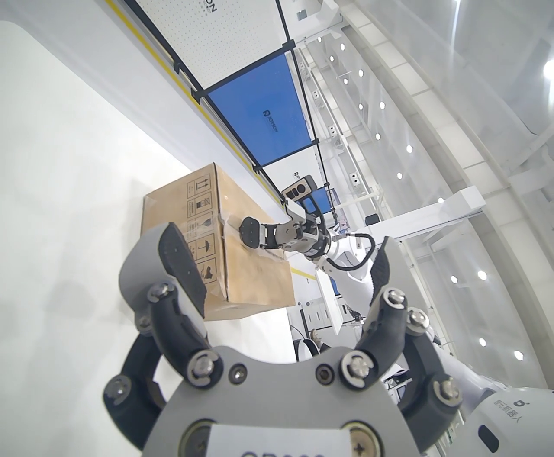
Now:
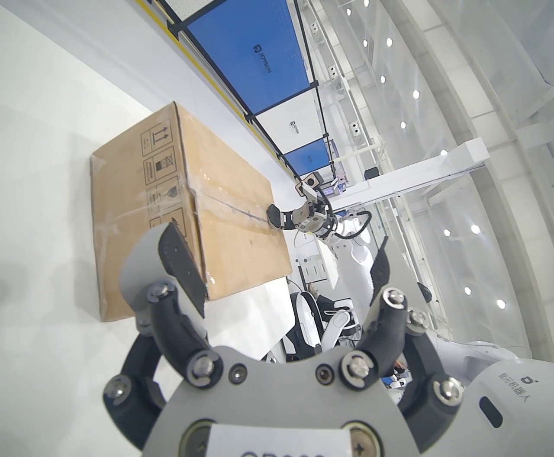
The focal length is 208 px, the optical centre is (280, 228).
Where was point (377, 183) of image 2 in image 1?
[378, 229]
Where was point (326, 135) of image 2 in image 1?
[327, 184]
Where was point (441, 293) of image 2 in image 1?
[455, 345]
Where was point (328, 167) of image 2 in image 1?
[329, 213]
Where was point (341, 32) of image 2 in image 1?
[339, 98]
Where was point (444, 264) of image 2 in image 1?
[454, 312]
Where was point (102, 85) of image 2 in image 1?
[154, 145]
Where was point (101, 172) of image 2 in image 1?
[150, 208]
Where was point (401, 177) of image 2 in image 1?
[402, 223]
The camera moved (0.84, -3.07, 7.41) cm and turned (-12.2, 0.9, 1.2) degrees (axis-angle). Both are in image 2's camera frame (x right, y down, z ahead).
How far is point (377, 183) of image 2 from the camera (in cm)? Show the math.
Same point in image 1: (378, 229)
Lens distortion: small
With the camera's turn undone = (378, 229) rotated by (12.2, -0.9, -1.2) degrees = (376, 182)
Shift in x = 376 − 377 = -1 px, too small to triangulate
Depth ≈ 535.0 cm
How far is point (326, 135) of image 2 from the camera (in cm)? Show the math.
Same point in image 1: (327, 184)
Lens distortion: small
With the camera's turn undone = (327, 184) rotated by (12.2, -0.9, -1.2) degrees = (325, 134)
Shift in x = 325 − 326 = -1 px, too small to triangulate
Depth ≈ 387.1 cm
